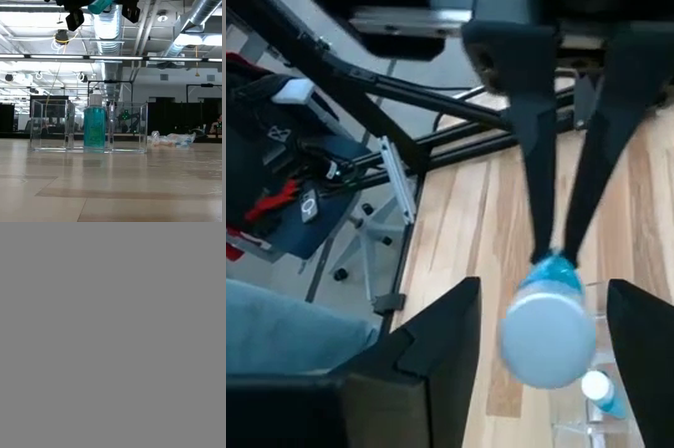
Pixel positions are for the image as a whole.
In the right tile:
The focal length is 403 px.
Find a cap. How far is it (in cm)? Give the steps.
Position in the image: (546, 335)
Edge pixels: (547, 291), (547, 387)
Span in pixels = 387 - 291 = 96 px
Physical span: about 2.1 cm
Depth = focal length * physical span / span in pixels = 403 * 2.1 / 96 = 8.8 cm
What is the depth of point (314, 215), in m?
1.45
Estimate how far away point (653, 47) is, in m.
0.12
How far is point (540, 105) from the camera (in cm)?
12.8
